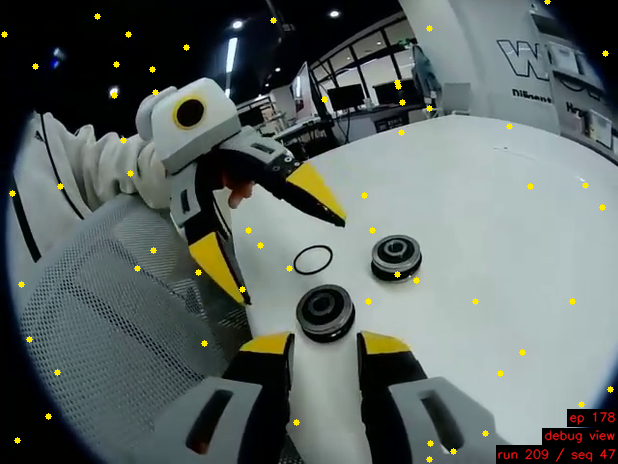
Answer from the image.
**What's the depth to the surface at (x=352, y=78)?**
I'd estimate 3532 mm.

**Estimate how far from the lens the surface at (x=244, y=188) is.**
180 mm or so.

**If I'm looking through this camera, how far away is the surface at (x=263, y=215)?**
Its depth is about 366 mm.

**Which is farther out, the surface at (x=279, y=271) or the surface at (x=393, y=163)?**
The surface at (x=393, y=163), by depth.

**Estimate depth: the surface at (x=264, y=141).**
The surface at (x=264, y=141) sits about 149 mm away.

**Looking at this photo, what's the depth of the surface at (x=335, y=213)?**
The camera is 125 mm from the surface at (x=335, y=213).

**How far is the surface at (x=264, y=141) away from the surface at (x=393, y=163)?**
That's roughly 306 mm.

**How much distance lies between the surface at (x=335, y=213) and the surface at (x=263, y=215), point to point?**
268 mm or so.

